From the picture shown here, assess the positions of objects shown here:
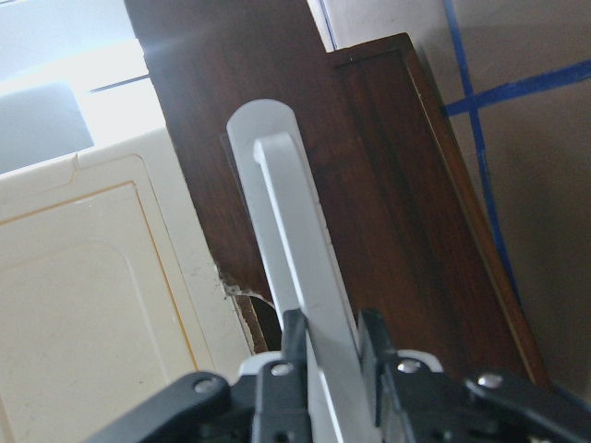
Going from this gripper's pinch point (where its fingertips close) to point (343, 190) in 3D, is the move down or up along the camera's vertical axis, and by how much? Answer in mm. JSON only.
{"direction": "up", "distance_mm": 51}

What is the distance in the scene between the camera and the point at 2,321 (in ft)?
0.96

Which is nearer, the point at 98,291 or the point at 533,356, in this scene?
the point at 98,291

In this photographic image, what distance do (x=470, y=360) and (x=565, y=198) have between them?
13.7cm

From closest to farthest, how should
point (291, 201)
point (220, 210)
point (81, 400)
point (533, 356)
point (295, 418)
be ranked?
point (295, 418) < point (291, 201) < point (220, 210) < point (81, 400) < point (533, 356)

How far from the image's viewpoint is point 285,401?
0.09 meters

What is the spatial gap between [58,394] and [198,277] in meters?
0.12

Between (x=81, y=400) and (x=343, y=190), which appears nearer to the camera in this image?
(x=343, y=190)

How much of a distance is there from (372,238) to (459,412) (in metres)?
0.11

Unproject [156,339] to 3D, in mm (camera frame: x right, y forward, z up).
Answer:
(-103, 304, -84)

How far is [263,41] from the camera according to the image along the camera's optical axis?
191 millimetres

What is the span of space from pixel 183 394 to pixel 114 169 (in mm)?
253

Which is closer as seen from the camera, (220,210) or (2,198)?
(220,210)

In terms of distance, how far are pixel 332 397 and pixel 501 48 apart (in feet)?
0.77

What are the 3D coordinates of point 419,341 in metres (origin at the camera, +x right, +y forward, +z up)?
(0.086, 0.317, -0.089)

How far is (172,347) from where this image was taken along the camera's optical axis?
0.996 ft

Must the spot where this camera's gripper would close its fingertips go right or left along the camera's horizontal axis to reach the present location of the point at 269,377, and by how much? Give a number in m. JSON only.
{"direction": "left", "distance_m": 0.020}

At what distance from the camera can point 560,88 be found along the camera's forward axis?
9.33 inches

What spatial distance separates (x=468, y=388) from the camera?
106 mm

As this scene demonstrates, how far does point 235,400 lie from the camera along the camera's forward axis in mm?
106

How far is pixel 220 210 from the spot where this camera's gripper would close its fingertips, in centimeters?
6.7

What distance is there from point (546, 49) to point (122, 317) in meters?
0.31

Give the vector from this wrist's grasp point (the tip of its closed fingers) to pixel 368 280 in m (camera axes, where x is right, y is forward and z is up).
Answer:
(0.018, 0.032, 0.012)

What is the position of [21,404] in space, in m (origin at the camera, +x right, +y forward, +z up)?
(-0.189, 0.289, -0.125)

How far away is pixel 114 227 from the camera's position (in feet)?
1.01

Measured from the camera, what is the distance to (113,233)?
12.14 inches

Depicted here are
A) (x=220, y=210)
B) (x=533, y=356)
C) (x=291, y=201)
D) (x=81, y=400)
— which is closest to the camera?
(x=291, y=201)
